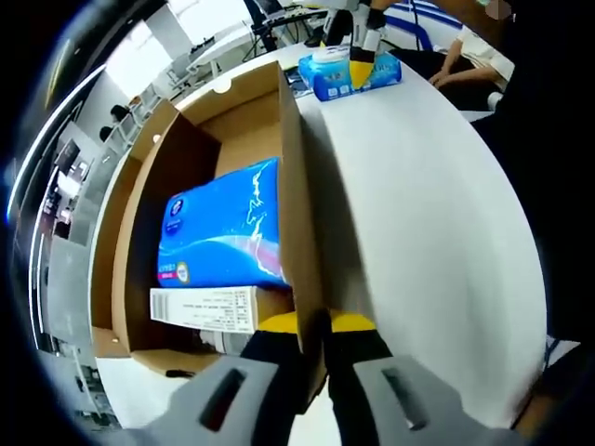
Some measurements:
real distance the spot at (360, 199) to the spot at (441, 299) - 0.118 m
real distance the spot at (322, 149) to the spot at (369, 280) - 0.151 m
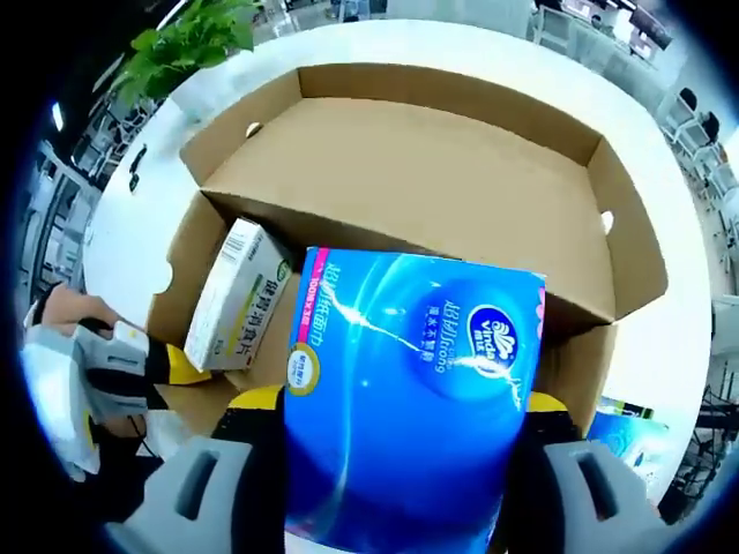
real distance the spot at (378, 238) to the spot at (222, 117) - 0.172 m
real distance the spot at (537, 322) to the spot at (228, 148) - 0.238 m
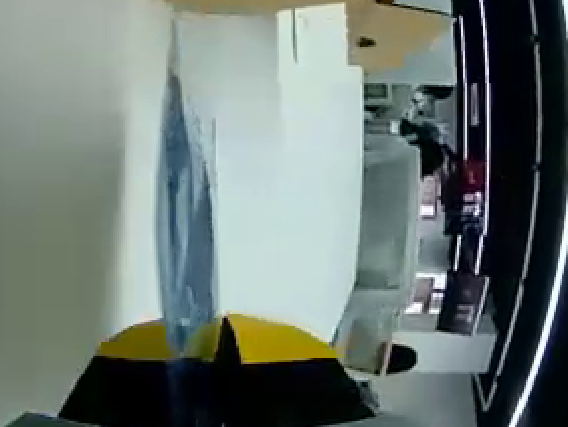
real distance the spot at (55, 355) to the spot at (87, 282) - 0.031 m
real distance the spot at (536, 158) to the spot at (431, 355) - 2.543 m
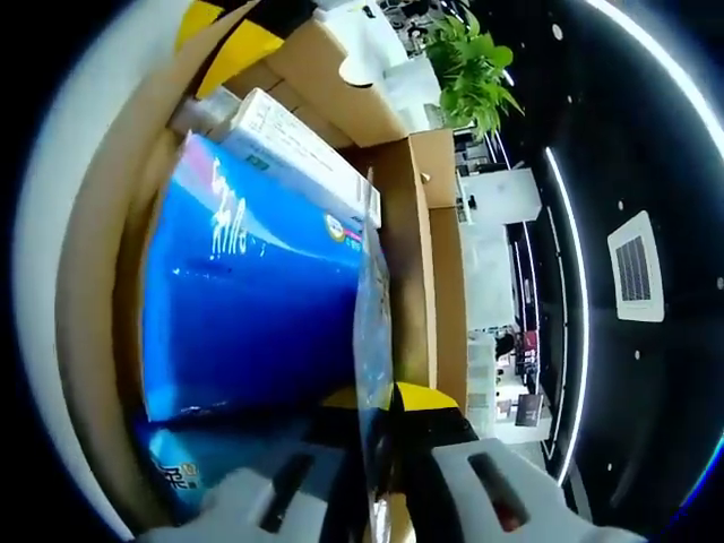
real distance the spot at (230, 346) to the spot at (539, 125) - 4.818 m
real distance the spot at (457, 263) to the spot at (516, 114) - 5.259 m
